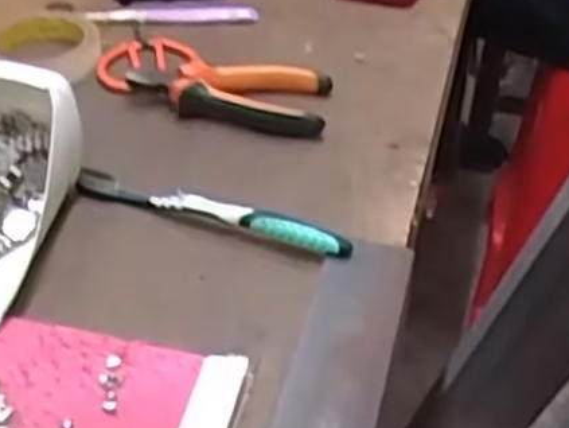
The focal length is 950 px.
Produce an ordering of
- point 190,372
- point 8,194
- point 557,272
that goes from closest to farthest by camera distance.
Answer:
point 190,372
point 8,194
point 557,272

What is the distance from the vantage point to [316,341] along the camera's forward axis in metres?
0.521

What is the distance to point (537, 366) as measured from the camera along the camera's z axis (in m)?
1.028

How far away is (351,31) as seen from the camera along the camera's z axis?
0.811m

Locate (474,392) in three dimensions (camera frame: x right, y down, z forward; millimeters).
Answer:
(196, 184, 1046)

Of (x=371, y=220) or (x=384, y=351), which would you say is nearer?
(x=384, y=351)

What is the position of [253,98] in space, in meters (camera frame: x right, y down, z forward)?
(-0.023, -0.086, 0.704)

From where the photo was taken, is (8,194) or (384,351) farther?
(8,194)

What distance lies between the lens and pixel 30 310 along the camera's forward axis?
53.1 cm

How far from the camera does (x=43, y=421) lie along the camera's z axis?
0.465 m

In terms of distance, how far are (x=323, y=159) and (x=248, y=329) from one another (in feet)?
0.619

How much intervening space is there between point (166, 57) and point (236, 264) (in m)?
0.269

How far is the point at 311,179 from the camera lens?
0.685m

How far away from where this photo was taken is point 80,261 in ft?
1.891

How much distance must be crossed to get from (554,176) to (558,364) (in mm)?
350

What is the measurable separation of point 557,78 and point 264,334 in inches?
35.92

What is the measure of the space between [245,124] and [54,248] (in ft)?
0.573

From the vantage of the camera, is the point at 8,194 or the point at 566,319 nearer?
the point at 8,194

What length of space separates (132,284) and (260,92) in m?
0.219

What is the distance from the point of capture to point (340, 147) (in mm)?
683

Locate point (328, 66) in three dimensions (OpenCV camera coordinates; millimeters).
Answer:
(35, -118, 761)

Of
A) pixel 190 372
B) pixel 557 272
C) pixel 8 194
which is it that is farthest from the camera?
pixel 557 272

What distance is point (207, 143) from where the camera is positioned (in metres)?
0.688
